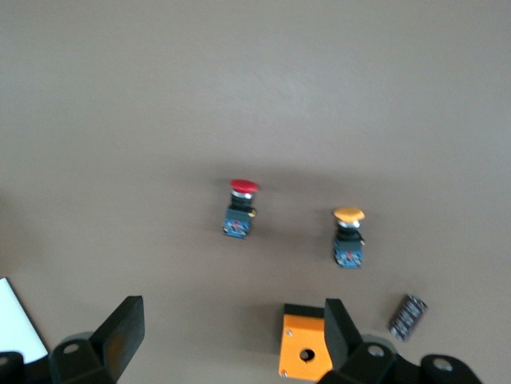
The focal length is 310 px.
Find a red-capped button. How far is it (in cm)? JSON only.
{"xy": [240, 186], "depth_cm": 42.1}
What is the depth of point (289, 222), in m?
0.453
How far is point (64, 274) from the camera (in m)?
0.500
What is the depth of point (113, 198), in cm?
46.7
